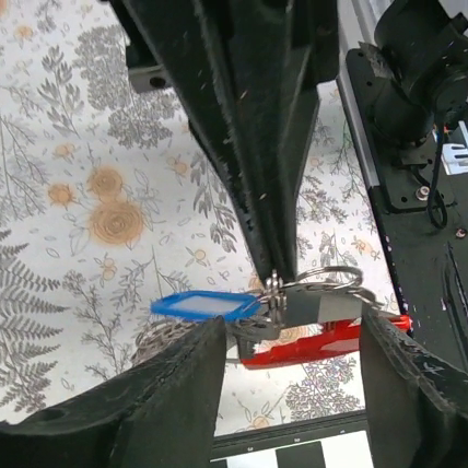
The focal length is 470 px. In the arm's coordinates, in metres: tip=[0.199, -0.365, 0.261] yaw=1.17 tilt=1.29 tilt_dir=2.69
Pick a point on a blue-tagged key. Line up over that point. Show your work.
Blue-tagged key: at (200, 305)
Going straight down, the gripper lands at: (286, 335)
Gap right in the picture ≈ -0.029 m
Gap up in the picture ≈ 0.010 m
Picture right, in the arm's axes = (cos(yaw), sin(yaw)) = (cos(1.17), sin(1.17)) = (0.390, 0.921)
Picture up, in the arm's axes = (-sin(yaw), cos(yaw)) = (-0.921, 0.390)
Move = gap right × picture right + gap up × picture up = -0.029 × (0.390, 0.921) + 0.010 × (-0.921, 0.390) = (-0.021, -0.023) m
New position = tip + move = (0.199, -0.365) + (-0.021, -0.023) = (0.178, -0.388) m
Length of the move = √((-0.021)² + (-0.023)²) = 0.031 m
Lined up before the move (within 0.02 m)? 0.031 ≥ 0.02, so no
